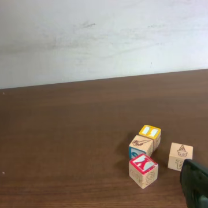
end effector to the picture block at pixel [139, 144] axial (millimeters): 171
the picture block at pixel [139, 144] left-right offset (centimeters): 8.0 to the right
